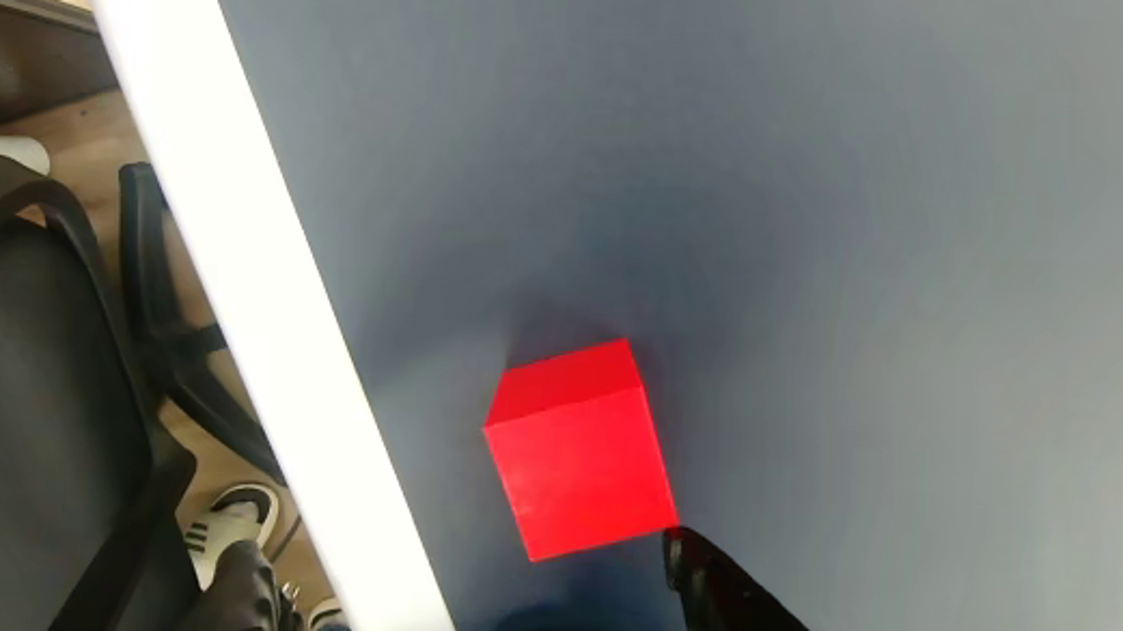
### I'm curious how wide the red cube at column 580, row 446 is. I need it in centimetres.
3.5 cm

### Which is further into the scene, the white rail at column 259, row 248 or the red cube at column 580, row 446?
The white rail

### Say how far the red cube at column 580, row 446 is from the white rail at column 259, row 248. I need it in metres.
0.102 m

